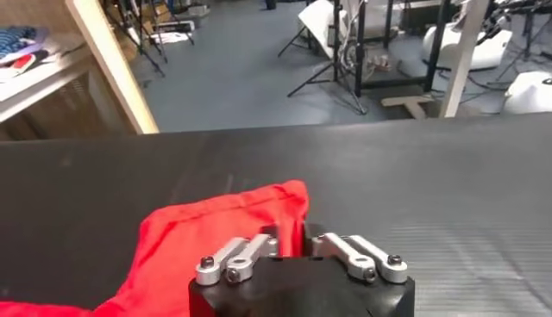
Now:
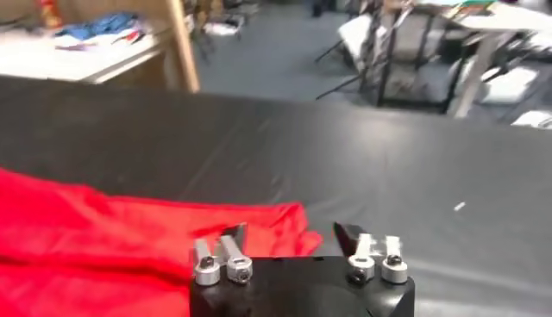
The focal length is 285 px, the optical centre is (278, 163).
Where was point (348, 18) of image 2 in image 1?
[305, 5]
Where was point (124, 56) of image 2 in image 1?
[13, 91]
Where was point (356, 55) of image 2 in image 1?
[323, 40]
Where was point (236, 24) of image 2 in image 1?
[188, 29]
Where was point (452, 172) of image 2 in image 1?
out of view
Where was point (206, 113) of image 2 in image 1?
[115, 183]
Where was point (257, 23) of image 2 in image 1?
[210, 25]
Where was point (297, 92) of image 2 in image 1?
[267, 92]
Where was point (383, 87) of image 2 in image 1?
[360, 71]
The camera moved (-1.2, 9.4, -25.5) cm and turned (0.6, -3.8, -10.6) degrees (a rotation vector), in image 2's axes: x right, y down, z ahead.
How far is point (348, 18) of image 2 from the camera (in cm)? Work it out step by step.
Same point in image 1: (305, 5)
Lens distortion: small
Without the rotation = (305, 5) rotated by (-0.6, 3.8, 10.6) degrees = (353, 16)
Parallax in x = 353 - 348 = 5 px, too small to triangulate
Estimated depth: about 499.7 cm
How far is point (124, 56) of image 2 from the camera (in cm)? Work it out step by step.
Same point in image 1: (13, 91)
Lens distortion: small
Without the rotation = (13, 91) rotated by (-0.6, 3.8, 10.6) degrees = (63, 55)
Parallax in x = 63 - 124 = -61 px
Pixels from centre = 63 - 278 = -215 px
Depth = (focal length * move right - pixels from centre * move ahead) / parallax = (285 * (-1.2) - (-215) * (-25.5)) / (-61) = (-342 - 5482.5) / (-61) = -5824.5 / (-61) = 95.5 cm
